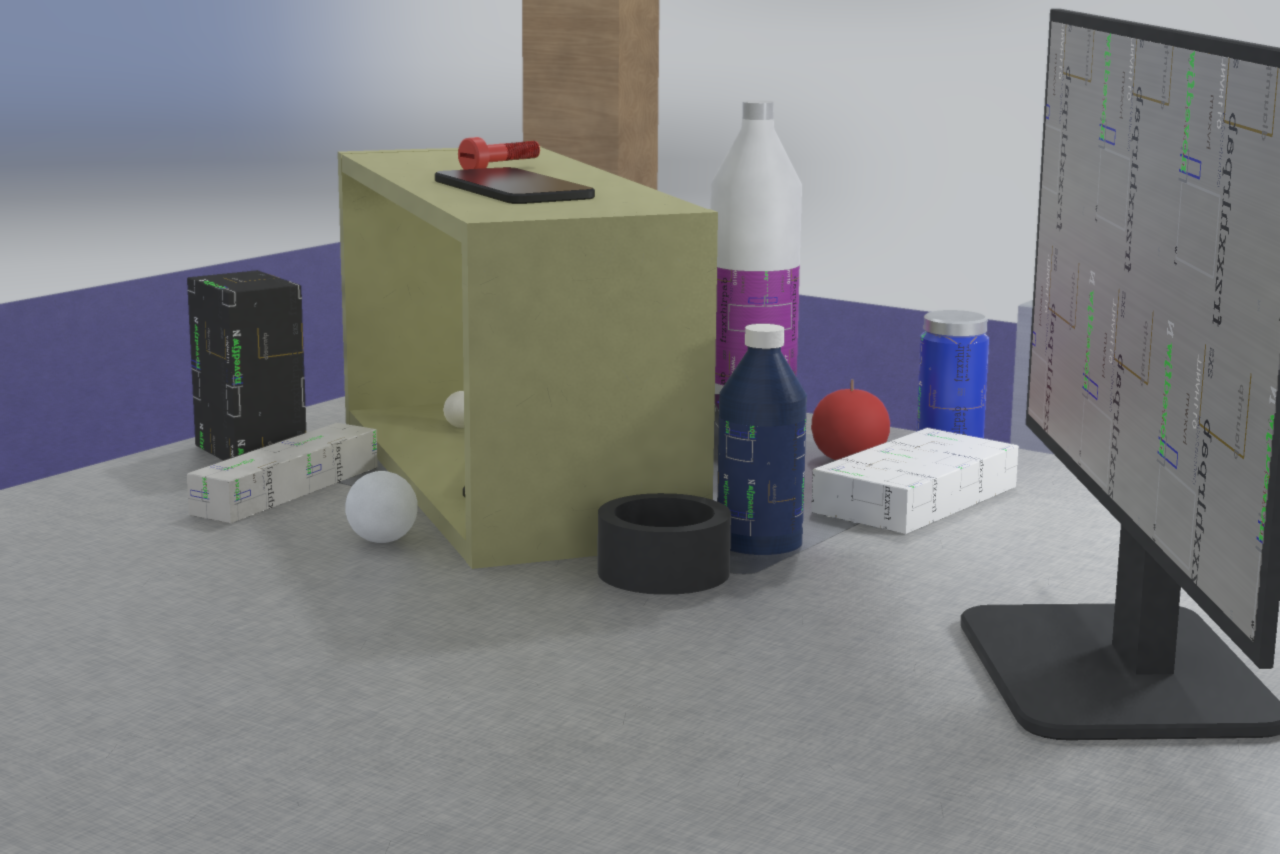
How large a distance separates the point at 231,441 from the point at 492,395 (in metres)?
0.39

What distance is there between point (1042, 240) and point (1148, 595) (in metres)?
0.32

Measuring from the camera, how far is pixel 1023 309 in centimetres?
465.5

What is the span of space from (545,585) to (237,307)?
1.474ft

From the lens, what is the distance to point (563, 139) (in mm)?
3487

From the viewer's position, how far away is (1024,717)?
1207mm

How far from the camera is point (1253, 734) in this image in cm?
119.9

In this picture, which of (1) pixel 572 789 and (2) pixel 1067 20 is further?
(2) pixel 1067 20

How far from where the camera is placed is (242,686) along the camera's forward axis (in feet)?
4.16

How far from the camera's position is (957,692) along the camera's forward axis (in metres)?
1.27

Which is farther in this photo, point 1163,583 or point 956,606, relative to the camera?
point 956,606

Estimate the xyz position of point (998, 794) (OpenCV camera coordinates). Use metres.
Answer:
(0.204, 0.209, 1.121)

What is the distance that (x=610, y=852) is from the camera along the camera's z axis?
41.24 inches

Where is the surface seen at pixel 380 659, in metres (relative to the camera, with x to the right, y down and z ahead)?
(-0.173, 0.155, 1.316)

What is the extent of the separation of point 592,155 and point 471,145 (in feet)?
5.81

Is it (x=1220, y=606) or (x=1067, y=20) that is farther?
(x=1067, y=20)

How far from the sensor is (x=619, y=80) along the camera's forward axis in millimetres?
3396
